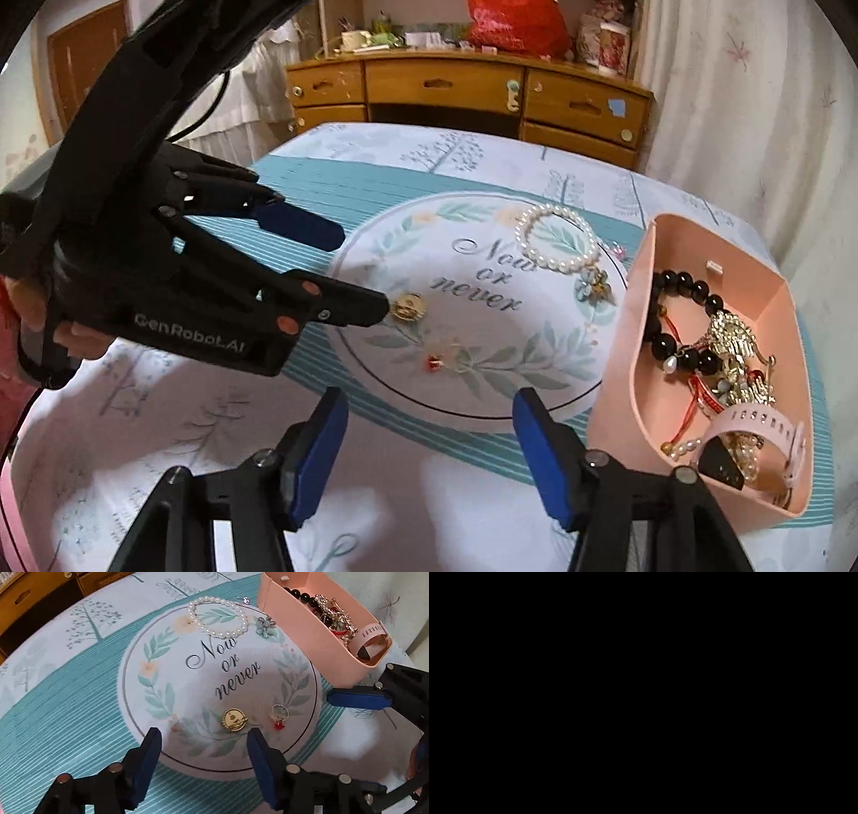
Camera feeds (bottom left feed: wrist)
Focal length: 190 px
Question: How wide must the gripper open to fit around the gold brooch seen at (235, 719)? Report lengths in cm. Digits only.
Answer: 2.0

Question: The gold brooch seen at (235, 719) is how far from the camera? Report lengths in cm. Digits only.
Answer: 14.8

